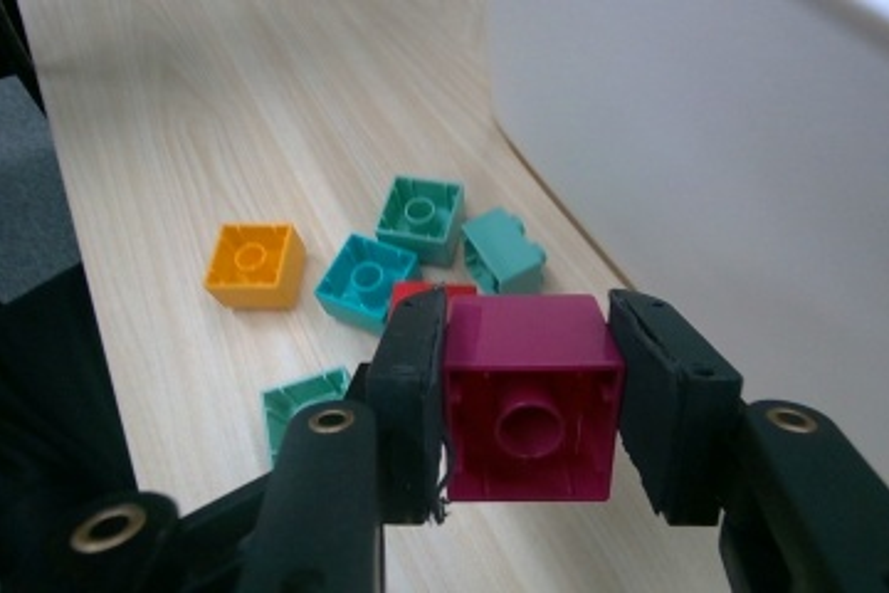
Of the magenta block at (534,364) and the yellow-orange block at (253,277), nearest the camera position is the magenta block.
The true width of the yellow-orange block at (253,277) is 4 centimetres.
